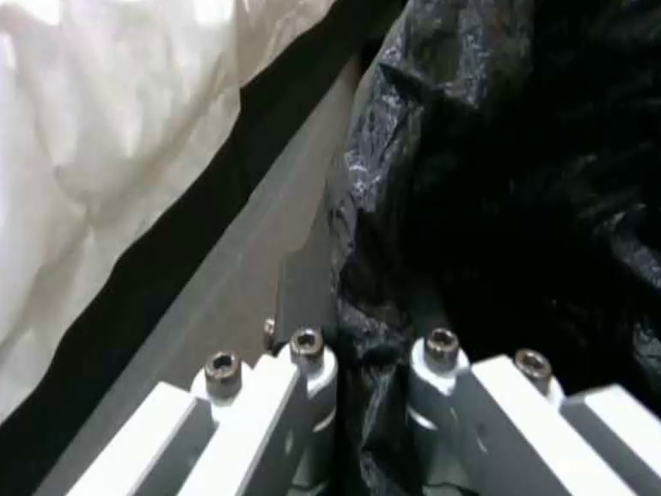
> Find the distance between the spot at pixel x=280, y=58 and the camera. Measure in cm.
The camera is 63.1 cm from the spot at pixel x=280, y=58.
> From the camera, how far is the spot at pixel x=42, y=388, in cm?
34.1 cm.
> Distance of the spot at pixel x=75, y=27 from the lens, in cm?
That's 31.0 cm.
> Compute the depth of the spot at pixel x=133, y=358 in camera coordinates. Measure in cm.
I'd estimate 42.8 cm.
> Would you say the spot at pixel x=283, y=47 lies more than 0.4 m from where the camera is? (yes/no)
yes
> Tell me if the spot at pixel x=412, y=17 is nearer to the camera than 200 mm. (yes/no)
yes
